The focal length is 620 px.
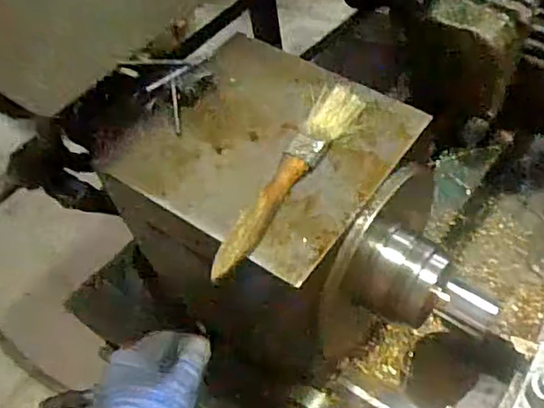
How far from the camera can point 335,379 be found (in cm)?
48.4

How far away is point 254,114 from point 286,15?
67.28 inches

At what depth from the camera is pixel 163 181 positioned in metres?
0.41

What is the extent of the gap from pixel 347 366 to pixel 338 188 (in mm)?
190

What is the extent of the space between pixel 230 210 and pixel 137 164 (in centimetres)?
7.6

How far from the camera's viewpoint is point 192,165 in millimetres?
414

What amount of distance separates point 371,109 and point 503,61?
20.5 cm

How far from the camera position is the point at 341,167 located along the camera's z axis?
1.296 feet

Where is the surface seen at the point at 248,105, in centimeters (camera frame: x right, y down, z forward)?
(-1.4, -6.7, 43.3)

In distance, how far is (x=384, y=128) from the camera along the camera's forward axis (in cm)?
40.6

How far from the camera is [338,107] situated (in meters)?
0.41

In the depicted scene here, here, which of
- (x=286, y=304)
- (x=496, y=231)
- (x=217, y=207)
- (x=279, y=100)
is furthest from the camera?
(x=496, y=231)

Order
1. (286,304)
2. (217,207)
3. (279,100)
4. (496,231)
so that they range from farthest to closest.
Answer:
(496,231)
(286,304)
(279,100)
(217,207)

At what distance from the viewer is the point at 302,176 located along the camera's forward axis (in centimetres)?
39.1

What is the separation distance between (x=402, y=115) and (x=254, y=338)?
272mm

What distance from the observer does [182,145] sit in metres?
0.42

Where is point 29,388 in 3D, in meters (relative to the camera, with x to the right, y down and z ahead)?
(-0.565, 0.438, 1.528)

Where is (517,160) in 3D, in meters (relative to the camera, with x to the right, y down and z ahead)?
(0.302, -0.052, 0.739)

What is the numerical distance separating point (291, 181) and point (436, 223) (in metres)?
0.25

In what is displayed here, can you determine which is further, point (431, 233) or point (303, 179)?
point (431, 233)

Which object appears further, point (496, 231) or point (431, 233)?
point (496, 231)

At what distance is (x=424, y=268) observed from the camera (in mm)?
403

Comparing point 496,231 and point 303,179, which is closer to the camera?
point 303,179
